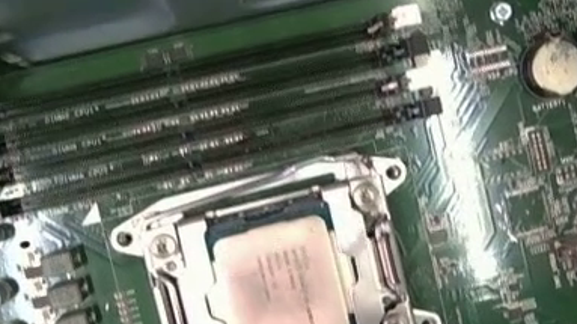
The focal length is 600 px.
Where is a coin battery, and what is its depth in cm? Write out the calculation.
Location: (556, 67)
Opposite edges: (554, 36), (554, 97)
Apparent size = 97 - 36 = 61 px
Actual size ~ 2.1 cm
Distance = focal length * actual size / apparent size = 600 * 2.1 / 61 = 20.7 cm
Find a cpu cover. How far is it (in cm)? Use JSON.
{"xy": [175, 315], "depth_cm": 19.8}
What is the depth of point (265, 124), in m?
0.203
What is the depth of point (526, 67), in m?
0.212
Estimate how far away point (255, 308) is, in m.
0.197
